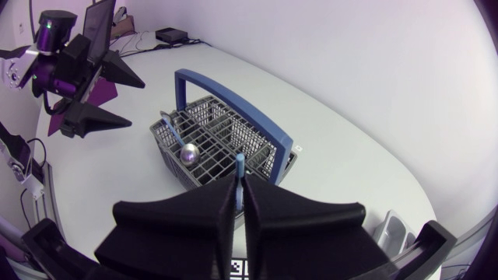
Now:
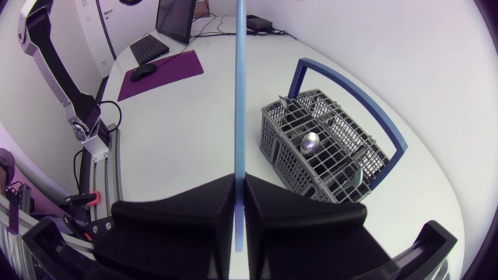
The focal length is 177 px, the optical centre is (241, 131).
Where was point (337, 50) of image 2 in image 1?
[250, 50]
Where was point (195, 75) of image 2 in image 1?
[110, 100]
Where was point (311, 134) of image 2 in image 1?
[189, 145]
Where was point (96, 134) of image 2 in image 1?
[30, 173]
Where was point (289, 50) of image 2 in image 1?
[203, 58]
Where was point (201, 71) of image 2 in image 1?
[116, 95]
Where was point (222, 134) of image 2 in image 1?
[132, 156]
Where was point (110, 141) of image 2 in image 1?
[44, 177]
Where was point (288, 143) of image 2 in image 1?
[172, 157]
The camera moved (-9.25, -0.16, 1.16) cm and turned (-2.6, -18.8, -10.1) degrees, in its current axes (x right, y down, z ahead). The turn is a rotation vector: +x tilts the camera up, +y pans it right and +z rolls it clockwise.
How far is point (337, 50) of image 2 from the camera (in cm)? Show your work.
In image 1: (250, 50)
Lens distortion: too large to triangulate
Estimated depth: about 65.0 cm
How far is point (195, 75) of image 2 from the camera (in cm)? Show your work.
In image 1: (110, 100)
Lens distortion: too large to triangulate
Estimated depth: about 60.6 cm
